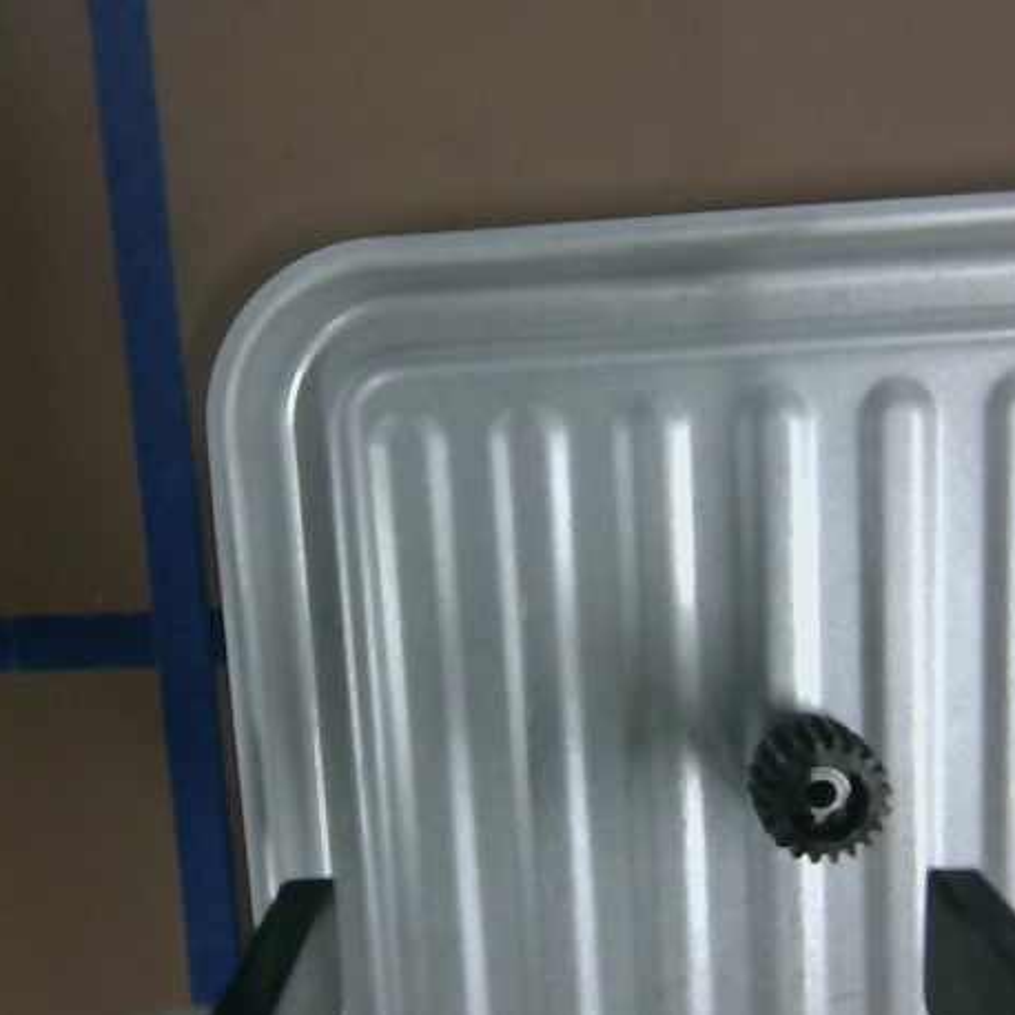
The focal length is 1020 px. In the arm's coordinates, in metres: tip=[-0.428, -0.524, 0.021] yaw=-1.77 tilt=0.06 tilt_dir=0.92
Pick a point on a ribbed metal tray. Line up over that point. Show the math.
Ribbed metal tray: pixel (577, 497)
Spot straight below the gripper: (625, 862)
Gap right in the picture ~ -0.007 m
Gap up in the picture ~ 0.064 m
Picture right, in the arm's axes = (cos(yaw), sin(yaw)) = (cos(-1.77), sin(-1.77)) = (-0.198, -0.980)
Picture up, in the arm's axes = (-sin(yaw), cos(yaw)) = (0.980, -0.198)
Move = gap right * picture right + gap up * picture up = -0.007 * (-0.198, -0.980) + 0.064 * (0.980, -0.198) = (0.064, -0.006) m
Goal = tip + move = (-0.428, -0.524) + (0.064, -0.006) = (-0.364, -0.530) m
Distance to move = sqrt(0.064**2 + (-0.006)**2) = 0.064 m
Lined up before moving (within 0.02 m)? 0.064 >= 0.02, so no
